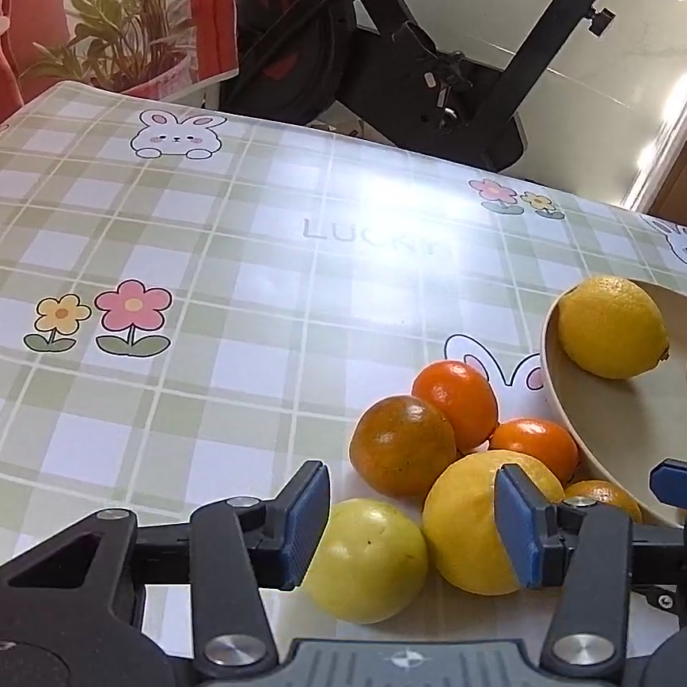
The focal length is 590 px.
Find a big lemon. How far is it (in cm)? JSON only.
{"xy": [611, 328], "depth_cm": 30.1}
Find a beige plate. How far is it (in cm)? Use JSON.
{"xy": [650, 417], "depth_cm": 31.9}
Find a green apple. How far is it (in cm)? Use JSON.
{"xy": [370, 567], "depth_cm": 18.3}
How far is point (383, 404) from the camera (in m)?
0.237
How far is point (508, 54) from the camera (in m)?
1.209
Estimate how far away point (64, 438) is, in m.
0.219
